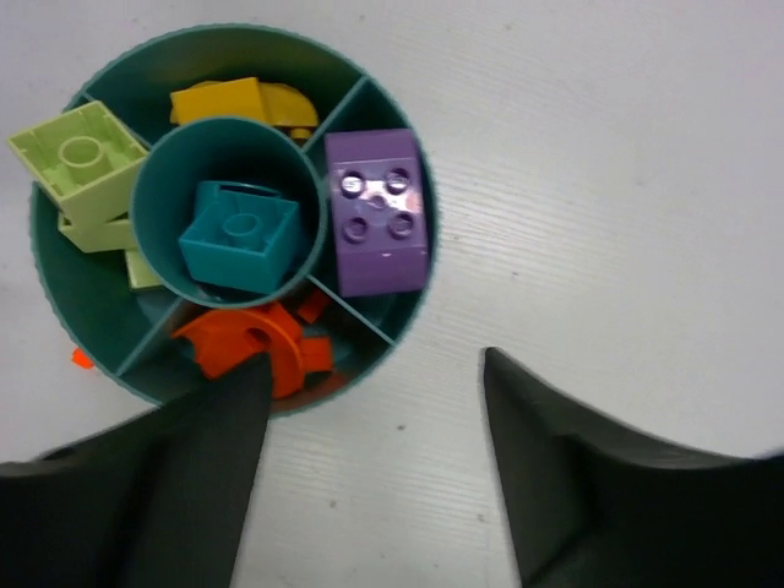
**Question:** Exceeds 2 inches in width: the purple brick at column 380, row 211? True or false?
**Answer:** false

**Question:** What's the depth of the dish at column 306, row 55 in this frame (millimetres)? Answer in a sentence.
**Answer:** The camera sees the dish at column 306, row 55 at a depth of 189 millimetres.

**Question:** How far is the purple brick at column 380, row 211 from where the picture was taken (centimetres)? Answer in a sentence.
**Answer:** In this image, the depth of the purple brick at column 380, row 211 is roughly 17.0 centimetres.

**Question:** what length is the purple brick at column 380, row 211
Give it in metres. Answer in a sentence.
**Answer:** Measured along its longest side, the purple brick at column 380, row 211 is about 0.060 metres.

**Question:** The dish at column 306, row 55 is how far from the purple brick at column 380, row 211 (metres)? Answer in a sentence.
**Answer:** The distance from the purple brick at column 380, row 211 to the dish at column 306, row 55 is 0.074 metres.

